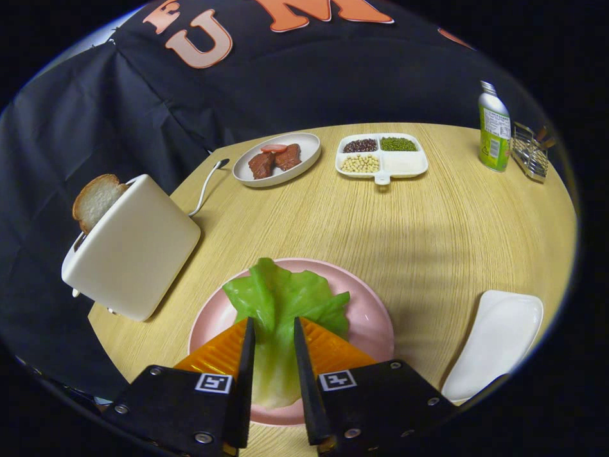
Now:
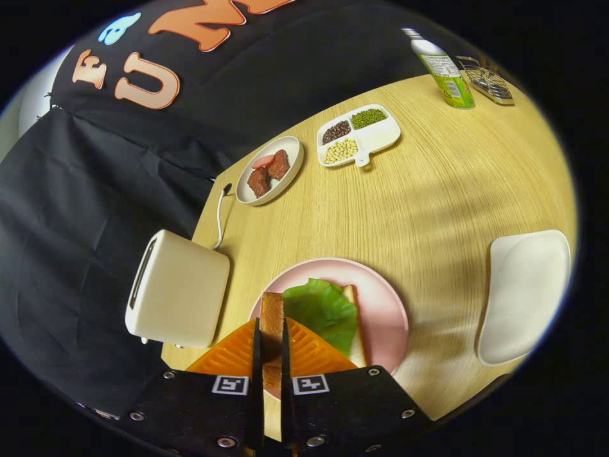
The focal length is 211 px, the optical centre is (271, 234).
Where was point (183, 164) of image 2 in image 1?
[188, 127]
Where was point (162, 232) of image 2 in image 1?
[143, 177]
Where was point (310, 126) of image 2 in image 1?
[334, 133]
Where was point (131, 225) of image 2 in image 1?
[110, 166]
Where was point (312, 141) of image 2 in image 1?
[332, 146]
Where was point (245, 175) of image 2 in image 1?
[249, 155]
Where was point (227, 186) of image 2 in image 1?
[224, 161]
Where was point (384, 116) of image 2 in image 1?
[415, 148]
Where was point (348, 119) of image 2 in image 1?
[377, 139]
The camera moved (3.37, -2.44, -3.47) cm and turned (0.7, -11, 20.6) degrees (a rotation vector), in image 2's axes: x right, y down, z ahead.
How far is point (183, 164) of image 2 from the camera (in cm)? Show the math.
Same point in image 1: (188, 127)
Lens distortion: too large to triangulate
Depth ≈ 97.8 cm
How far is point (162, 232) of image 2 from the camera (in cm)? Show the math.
Same point in image 1: (143, 177)
Lens distortion: too large to triangulate
Depth ≈ 32.3 cm
